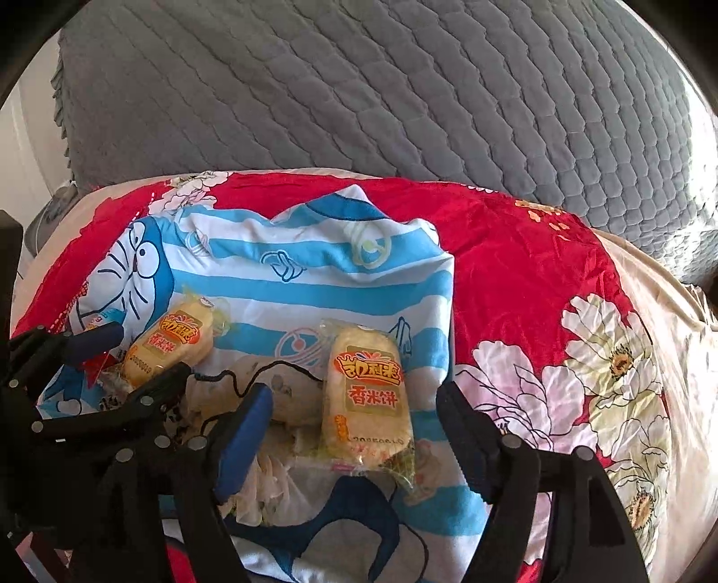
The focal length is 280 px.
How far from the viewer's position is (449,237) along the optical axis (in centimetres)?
23.7

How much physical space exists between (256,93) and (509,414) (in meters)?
0.47

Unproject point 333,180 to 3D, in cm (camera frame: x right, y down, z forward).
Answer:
(-2.7, -16.2, 30.6)

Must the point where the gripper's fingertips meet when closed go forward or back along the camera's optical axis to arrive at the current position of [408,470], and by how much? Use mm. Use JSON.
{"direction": "back", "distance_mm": 30}

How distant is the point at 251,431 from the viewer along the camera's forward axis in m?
0.09

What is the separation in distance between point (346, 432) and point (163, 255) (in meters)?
0.23

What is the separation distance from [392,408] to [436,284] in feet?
0.27

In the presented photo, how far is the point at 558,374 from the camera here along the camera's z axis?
0.537 ft

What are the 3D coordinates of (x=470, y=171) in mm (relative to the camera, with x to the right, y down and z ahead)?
(172, -212, 347)

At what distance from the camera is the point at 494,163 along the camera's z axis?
1.084 feet

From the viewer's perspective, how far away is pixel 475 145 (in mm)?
317

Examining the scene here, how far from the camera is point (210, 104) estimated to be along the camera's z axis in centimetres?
28.9

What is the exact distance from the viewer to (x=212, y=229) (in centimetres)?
20.2

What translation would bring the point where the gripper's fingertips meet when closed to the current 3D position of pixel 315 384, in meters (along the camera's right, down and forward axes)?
(-0.022, -0.001, 0.006)

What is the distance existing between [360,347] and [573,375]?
0.17 metres

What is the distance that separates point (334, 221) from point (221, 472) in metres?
0.16

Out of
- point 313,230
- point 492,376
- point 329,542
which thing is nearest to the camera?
point 329,542

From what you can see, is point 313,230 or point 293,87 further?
point 293,87

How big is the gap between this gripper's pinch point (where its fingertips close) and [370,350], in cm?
2.3

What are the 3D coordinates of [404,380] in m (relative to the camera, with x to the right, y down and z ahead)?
(0.026, 0.036, 0.143)

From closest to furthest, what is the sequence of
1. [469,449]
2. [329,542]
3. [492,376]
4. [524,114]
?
1. [469,449]
2. [329,542]
3. [492,376]
4. [524,114]

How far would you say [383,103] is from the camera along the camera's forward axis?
0.966ft

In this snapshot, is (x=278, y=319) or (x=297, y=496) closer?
(x=297, y=496)

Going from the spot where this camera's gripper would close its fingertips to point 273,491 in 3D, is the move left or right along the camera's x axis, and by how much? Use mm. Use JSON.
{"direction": "left", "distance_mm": 33}

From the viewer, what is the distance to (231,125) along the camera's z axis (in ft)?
1.05

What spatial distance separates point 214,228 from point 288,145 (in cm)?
23.2

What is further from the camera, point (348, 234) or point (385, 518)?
point (348, 234)
